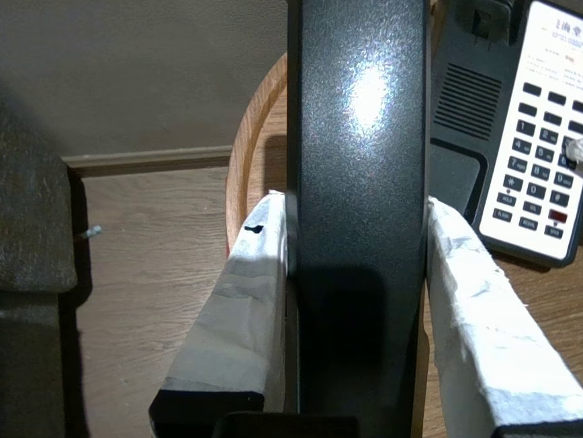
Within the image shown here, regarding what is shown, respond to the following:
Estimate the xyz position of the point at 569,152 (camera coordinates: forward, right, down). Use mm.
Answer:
(318, 211, -51)

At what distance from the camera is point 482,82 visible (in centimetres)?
32.6

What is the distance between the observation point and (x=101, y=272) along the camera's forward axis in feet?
2.99

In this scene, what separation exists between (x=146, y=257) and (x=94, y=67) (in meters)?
0.44

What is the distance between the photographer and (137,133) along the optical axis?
820 millimetres

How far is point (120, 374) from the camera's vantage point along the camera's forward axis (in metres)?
0.86

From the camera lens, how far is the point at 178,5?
1.636 feet

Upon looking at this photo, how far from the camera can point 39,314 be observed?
68.6cm

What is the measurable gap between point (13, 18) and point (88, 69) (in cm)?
11.8

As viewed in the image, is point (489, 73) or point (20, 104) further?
point (20, 104)

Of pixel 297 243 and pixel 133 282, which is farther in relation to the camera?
pixel 133 282

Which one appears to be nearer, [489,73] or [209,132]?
[489,73]

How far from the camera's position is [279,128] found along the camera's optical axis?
1.146 ft

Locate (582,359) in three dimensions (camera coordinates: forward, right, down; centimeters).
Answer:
(33.3, 23.6, 11.4)

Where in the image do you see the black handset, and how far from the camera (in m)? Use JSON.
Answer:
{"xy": [361, 97], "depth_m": 0.091}

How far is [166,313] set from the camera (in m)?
0.90

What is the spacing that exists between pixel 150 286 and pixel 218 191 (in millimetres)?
252

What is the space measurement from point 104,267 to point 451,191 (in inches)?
31.12
